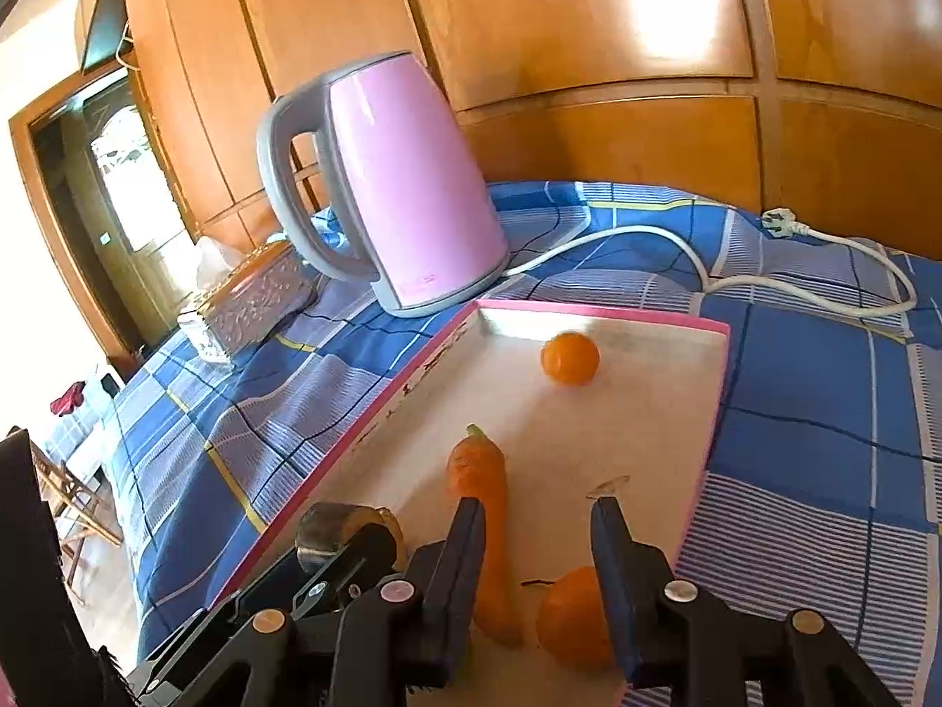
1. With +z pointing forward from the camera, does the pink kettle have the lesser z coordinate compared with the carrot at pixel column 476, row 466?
no
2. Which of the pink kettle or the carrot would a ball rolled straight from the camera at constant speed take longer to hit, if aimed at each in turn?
the pink kettle
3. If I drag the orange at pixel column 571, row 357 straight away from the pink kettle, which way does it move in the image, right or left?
right
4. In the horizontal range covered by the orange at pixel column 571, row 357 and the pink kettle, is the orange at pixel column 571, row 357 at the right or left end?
right
